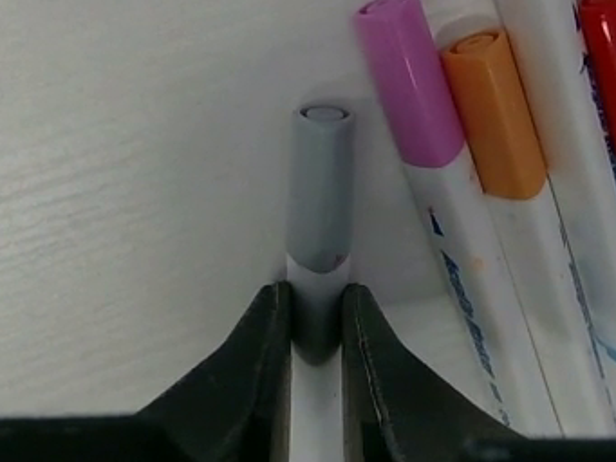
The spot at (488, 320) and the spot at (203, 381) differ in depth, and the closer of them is the spot at (203, 381).
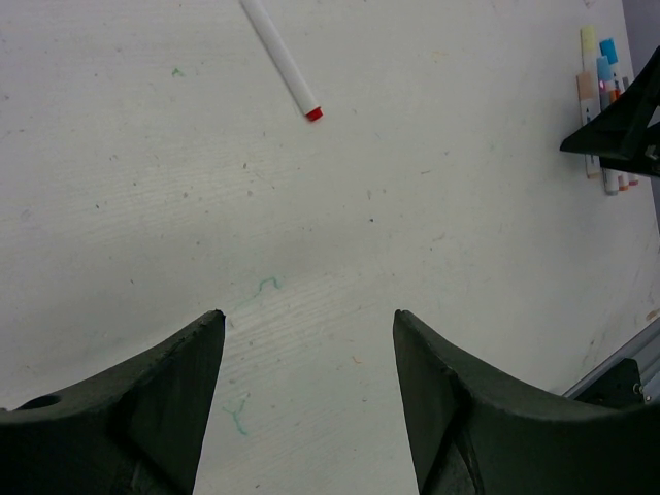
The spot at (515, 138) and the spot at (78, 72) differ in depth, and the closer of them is the spot at (78, 72).
